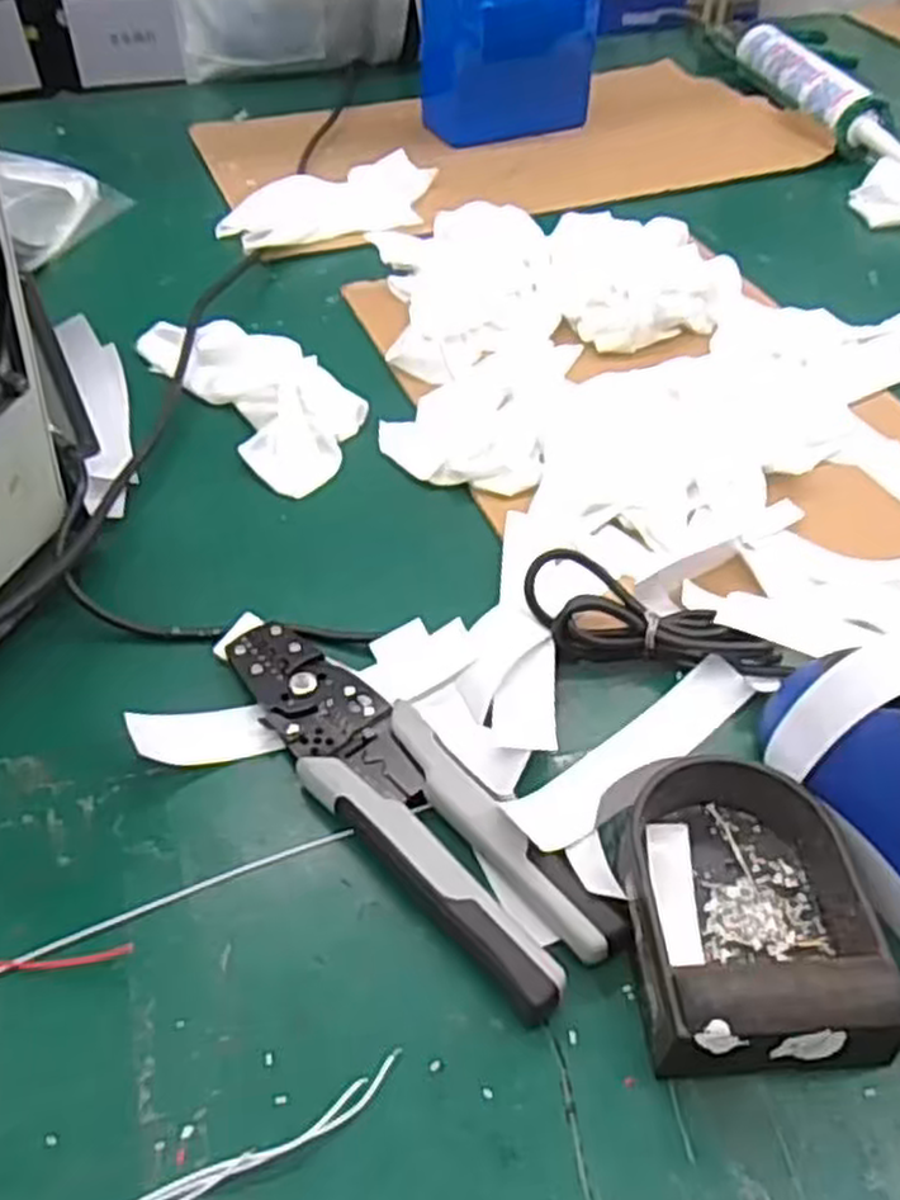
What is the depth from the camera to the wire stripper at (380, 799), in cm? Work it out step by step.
Edge pixels: (260, 623), (591, 964)
True span across the line of sight ≈ 18.3 cm
Span in the image = √((591 − 260)² + (964 − 623)²) = 475 px
Focal length ≈ 930 px
Depth = focal length × true span / span in the image = 930 × 18.3 / 475 = 35.8 cm
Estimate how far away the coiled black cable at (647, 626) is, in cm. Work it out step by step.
Edge pixels: (529, 565), (782, 680)
True span across the line of sight ≈ 12.3 cm
Span in the image = √((782 − 529)² + (680 − 565)²) = 278 px
Depth = focal length × true span / span in the image = 930 × 12.3 / 278 = 41.1 cm
